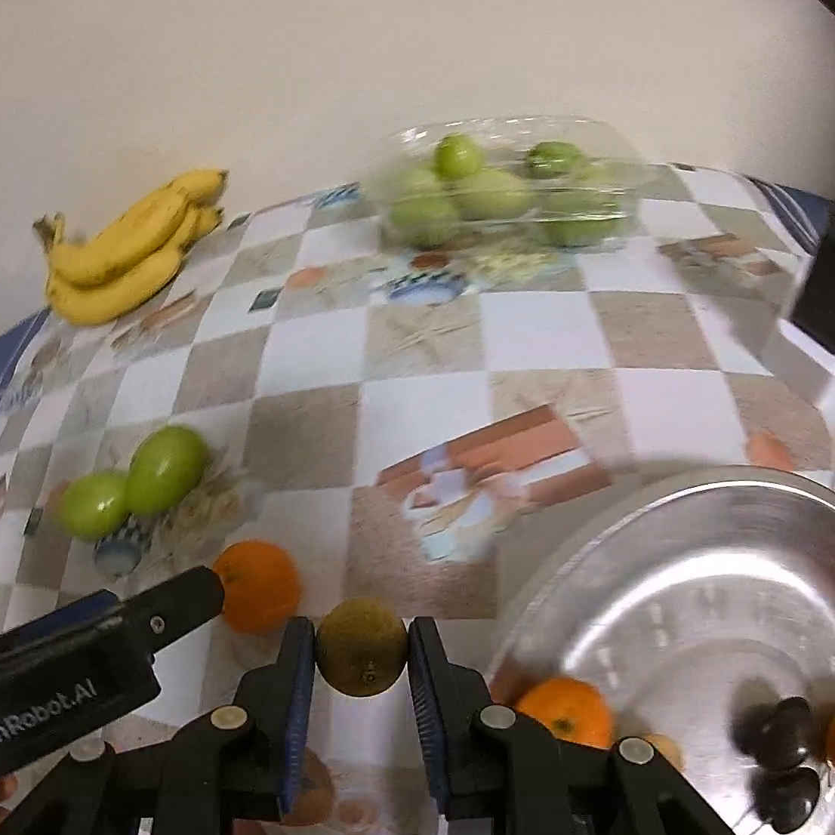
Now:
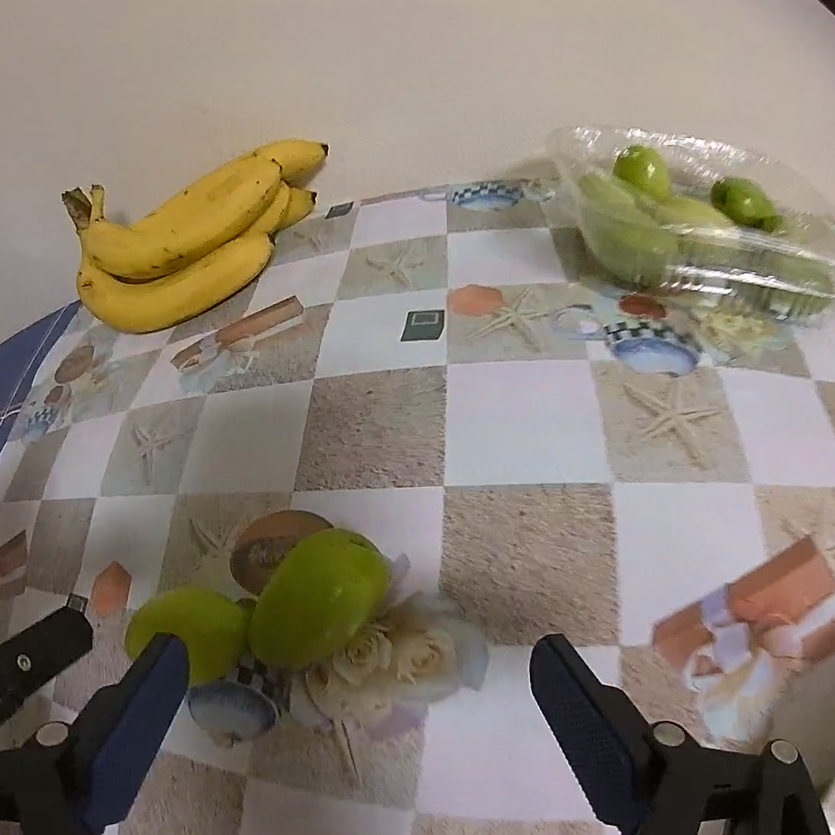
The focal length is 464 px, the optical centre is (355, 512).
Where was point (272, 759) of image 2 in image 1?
[136, 584]
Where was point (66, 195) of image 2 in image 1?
[35, 224]
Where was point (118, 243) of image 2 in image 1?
[73, 259]
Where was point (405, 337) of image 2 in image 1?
[252, 309]
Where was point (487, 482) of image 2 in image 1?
[280, 393]
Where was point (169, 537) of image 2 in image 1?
[96, 457]
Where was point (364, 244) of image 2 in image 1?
[247, 246]
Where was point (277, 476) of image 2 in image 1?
[162, 407]
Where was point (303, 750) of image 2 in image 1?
[155, 574]
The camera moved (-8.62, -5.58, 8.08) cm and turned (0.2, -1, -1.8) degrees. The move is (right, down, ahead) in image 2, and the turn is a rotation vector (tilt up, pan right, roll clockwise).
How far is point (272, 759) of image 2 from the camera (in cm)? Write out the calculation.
In image 1: (136, 584)
Lens distortion: too large to triangulate
Estimated depth ≈ 15.5 cm
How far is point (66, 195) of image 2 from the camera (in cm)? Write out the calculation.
In image 1: (35, 224)
Lens distortion: too large to triangulate
Estimated depth ≈ 24.0 cm
